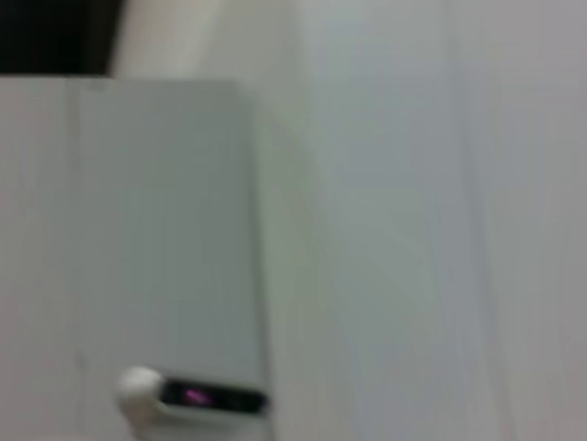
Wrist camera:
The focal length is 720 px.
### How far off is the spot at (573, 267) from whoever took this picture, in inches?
24.6in

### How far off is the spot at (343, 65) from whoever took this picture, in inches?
40.5in

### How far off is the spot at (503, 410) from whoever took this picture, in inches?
28.1in

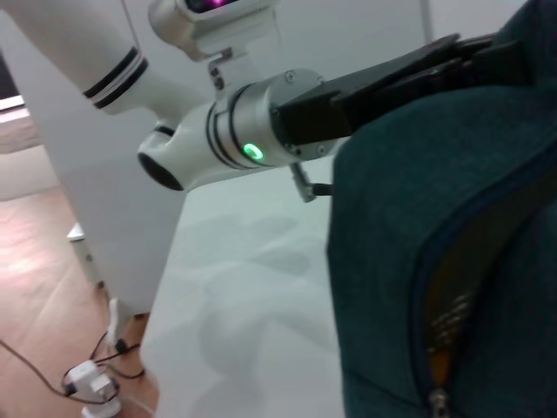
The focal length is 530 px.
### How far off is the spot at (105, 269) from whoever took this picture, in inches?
68.5in

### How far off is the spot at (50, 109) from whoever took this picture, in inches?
57.9in

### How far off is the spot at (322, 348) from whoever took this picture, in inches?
15.4in

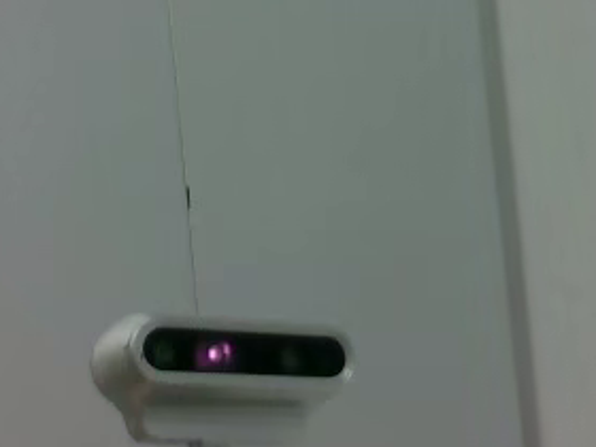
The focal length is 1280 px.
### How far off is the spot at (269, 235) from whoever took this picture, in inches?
54.7in

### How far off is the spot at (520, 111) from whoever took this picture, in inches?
51.6in

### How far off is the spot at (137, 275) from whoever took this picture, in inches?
54.4in

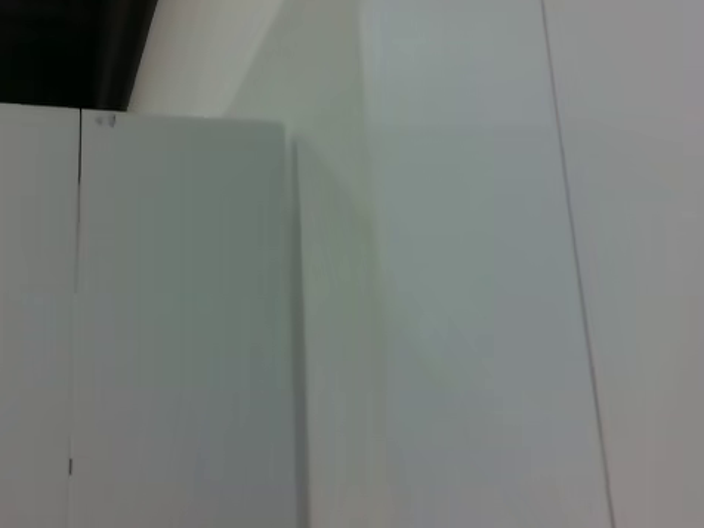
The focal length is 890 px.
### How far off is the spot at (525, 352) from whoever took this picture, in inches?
31.9in

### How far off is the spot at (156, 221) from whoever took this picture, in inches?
54.3in

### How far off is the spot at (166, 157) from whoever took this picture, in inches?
55.2in

